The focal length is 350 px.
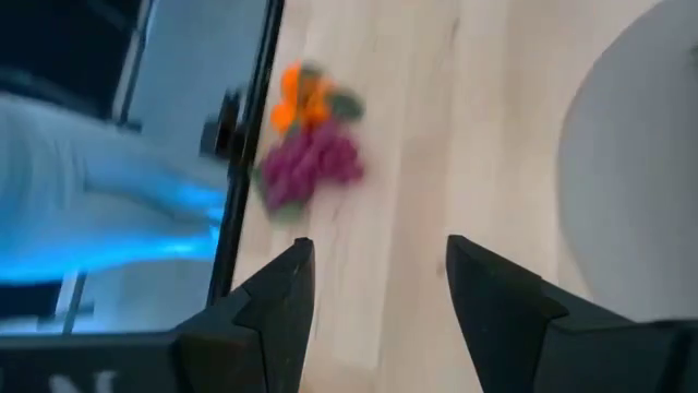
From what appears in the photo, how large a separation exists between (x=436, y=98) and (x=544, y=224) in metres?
0.158

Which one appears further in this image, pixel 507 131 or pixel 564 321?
pixel 507 131

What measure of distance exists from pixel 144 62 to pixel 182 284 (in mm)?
1327

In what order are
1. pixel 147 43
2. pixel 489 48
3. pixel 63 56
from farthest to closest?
pixel 147 43 > pixel 63 56 > pixel 489 48

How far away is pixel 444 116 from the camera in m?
0.353

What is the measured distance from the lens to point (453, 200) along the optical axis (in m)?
0.331

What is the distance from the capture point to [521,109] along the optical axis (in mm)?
323

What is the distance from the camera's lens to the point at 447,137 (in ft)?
1.138

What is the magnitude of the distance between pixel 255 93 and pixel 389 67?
0.183 m

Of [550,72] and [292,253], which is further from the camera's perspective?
[550,72]

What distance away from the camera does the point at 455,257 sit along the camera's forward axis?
105mm

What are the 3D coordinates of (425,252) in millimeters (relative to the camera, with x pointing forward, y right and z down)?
(330, 74, 54)

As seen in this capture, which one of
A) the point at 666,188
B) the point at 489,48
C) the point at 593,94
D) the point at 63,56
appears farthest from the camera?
the point at 63,56

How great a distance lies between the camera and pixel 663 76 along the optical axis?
282mm

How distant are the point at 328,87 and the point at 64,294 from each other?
191.5 cm

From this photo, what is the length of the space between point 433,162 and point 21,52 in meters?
1.897

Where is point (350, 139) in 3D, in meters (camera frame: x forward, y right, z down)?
(0.365, 0.005, -0.057)

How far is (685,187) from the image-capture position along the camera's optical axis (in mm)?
261

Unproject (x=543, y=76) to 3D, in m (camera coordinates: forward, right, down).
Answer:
(0.322, 0.181, -0.108)

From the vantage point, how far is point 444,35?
1.225 feet

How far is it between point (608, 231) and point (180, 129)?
6.089 ft

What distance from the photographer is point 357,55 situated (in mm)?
416
